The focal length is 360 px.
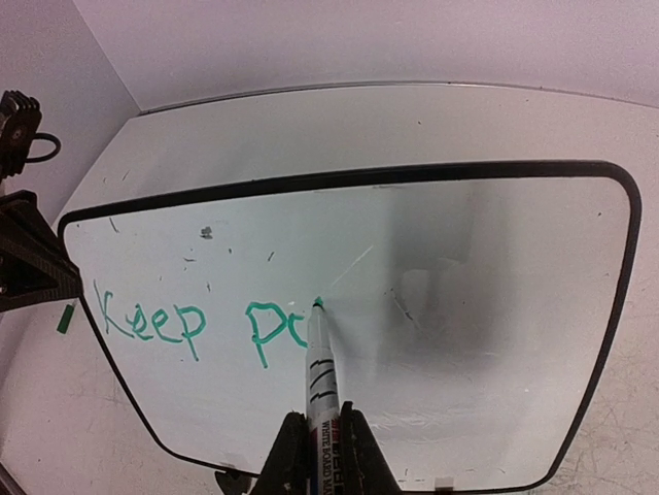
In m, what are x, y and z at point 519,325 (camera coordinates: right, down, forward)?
(0.082, 0.032, 0.129)

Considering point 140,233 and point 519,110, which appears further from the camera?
point 519,110

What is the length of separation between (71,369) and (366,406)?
38.8cm

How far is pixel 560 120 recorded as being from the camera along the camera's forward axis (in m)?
0.38

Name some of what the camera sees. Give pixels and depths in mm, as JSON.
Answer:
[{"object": "whiteboard", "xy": [494, 268], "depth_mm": 122}, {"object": "marker", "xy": [321, 371], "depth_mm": 108}]

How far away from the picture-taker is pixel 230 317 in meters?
0.16

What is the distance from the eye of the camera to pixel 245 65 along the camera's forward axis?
22.71 inches

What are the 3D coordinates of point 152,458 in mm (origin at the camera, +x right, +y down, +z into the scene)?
(-160, 199, 270)

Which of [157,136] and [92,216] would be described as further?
[157,136]

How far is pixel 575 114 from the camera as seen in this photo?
377mm

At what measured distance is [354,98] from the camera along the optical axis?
0.50 m

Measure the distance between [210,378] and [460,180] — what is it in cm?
16.3

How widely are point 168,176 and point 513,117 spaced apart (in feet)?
1.67

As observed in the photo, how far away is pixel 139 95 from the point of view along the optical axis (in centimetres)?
69.4

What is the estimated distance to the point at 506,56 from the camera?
0.42 m

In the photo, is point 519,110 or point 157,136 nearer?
point 519,110

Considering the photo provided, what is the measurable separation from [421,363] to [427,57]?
0.49 metres

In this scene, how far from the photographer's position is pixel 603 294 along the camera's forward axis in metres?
0.11
